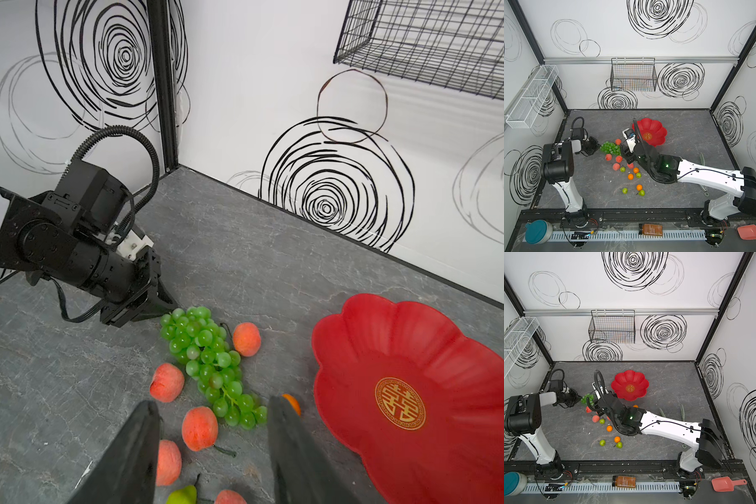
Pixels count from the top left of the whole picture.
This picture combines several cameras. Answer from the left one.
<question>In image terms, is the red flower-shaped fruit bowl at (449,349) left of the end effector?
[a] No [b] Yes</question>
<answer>[a] No</answer>
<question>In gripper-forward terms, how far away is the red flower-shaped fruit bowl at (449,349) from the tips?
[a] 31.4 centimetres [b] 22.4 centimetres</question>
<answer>[b] 22.4 centimetres</answer>
